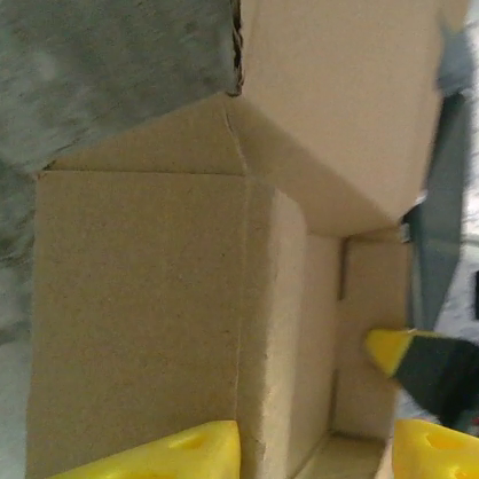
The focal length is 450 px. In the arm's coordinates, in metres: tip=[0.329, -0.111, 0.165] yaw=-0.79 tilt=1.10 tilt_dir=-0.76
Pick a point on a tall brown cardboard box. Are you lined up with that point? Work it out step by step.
Tall brown cardboard box: pixel (202, 297)
Where the gripper would land, going straight down: (273, 429)
Offset right in the image ≈ 0.001 m
Offset up in the image ≈ 0.028 m
Image right, in the arm's axes = (cos(yaw), sin(yaw)) = (cos(-0.79), sin(-0.79)) = (0.704, -0.710)
Image up, in the arm's axes = (-sin(yaw), cos(yaw)) = (0.710, 0.704)
Move = offset right × image right + offset up × image up = 0.001 × (0.704, -0.710) + 0.028 × (0.710, 0.704) = (0.021, 0.019) m
New position = tip + move = (0.329, -0.111) + (0.021, 0.019) = (0.350, -0.092) m
Distance to move = √(0.021² + 0.019²) = 0.028 m
Lined up (within 0.02 m)? 0.028 ≥ 0.02, so no
